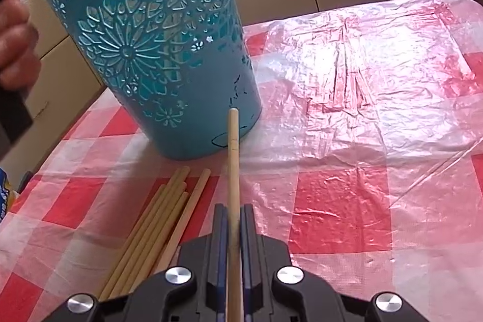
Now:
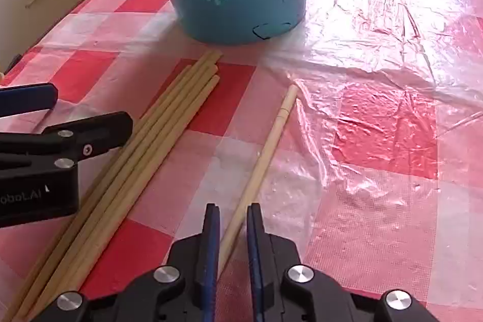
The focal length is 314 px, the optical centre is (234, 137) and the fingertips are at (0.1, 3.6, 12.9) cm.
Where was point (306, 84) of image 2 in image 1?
[262, 185]
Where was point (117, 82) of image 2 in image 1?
[106, 206]
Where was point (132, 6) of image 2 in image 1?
[113, 130]
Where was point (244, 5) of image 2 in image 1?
[197, 122]
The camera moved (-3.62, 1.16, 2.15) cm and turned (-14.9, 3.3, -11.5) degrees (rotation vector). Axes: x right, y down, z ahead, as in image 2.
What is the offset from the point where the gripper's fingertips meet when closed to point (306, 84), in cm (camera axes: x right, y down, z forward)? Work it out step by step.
Same point in image 1: (262, 185)
Lens distortion: small
Without the rotation = (262, 185) rotated by (14.9, -3.3, 11.5) degrees = (242, 106)
Disparity in x = 242 - 306 = -64 px
Pixels from centre = 242 - 234 = 8 px
Depth = (focal length * move right - pixels from centre * move ahead) / disparity = (314 * (-3.62) - 8 * 2.15) / (-64) = (-1136.68 - 17.2) / (-64) = -1153.88 / (-64) = 18.0 cm
Right of the camera ≈ 4.3 cm
Down from the camera ≈ -3.1 cm
From the fingertips = (right, down, depth) - fingertips = (4.3, -3.1, 18.0) - (0.1, 3.6, 12.9) = (4.2, -6.7, 5.1) cm
Would closing now pinch that exact spot? no
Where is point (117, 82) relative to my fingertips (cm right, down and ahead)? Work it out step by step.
Same point in image 1: (106, 206)
Lens distortion: too large to triangulate
Depth ≈ 20.6 cm
Right of the camera ≈ -8.2 cm
Down from the camera ≈ -3.9 cm
From the fingertips = (right, down, depth) - fingertips = (-8.2, -3.9, 20.6) - (0.1, 3.6, 12.9) = (-8.3, -7.5, 7.7) cm
Would closing now pinch that exact spot? no
